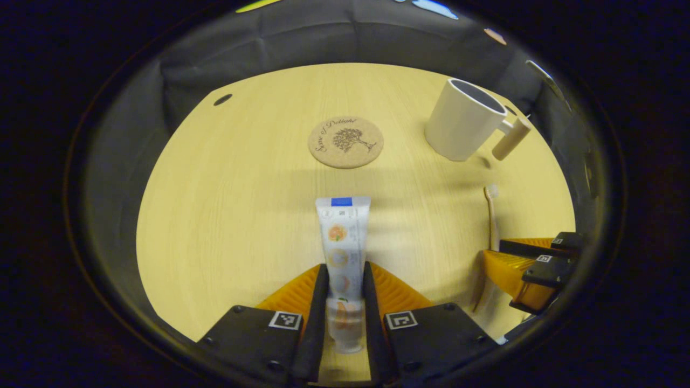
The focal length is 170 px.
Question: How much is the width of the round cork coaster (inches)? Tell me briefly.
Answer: Approximately 4 in.

